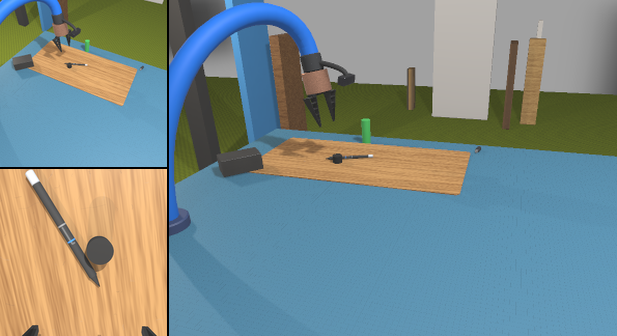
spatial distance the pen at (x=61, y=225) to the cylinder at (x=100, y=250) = 5 centimeters.
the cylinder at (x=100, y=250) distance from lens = 21 centimeters.
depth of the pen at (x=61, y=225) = 22 centimeters.
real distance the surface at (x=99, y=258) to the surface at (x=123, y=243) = 4 centimeters.
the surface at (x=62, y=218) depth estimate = 22 centimeters.
